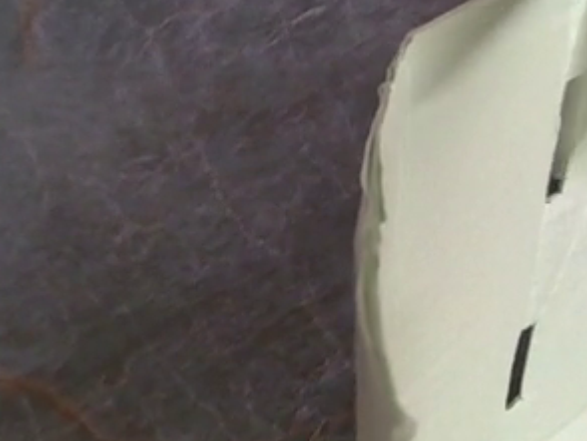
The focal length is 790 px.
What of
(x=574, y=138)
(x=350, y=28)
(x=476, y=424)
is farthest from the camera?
(x=350, y=28)

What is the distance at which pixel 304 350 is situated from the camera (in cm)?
14.6

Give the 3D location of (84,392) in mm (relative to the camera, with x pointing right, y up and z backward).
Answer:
(-33, -27, -128)

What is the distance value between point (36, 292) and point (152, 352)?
0.069 ft

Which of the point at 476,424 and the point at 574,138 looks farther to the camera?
the point at 476,424

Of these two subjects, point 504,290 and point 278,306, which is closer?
point 504,290

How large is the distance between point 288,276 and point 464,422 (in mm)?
41

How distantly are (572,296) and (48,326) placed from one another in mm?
87

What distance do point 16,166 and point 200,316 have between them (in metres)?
0.038

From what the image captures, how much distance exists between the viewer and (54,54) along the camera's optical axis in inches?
5.14

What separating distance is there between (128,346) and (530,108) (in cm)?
7.5

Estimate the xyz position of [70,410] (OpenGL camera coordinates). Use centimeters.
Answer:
(-3.5, -3.0, -12.6)

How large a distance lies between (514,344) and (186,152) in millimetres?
65

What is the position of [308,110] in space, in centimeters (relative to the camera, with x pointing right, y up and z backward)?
(0.3, 2.1, -15.1)

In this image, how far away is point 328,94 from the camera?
0.153 meters

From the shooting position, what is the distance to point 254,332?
0.465 ft

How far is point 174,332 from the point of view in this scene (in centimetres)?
13.5

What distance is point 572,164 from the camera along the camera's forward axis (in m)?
0.114

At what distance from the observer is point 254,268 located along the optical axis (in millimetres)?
143

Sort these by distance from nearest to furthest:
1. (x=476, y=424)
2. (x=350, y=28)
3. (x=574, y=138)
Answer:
(x=574, y=138), (x=476, y=424), (x=350, y=28)

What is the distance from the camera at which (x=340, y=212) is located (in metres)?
0.152

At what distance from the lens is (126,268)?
5.21 inches

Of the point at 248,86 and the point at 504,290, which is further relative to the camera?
the point at 248,86
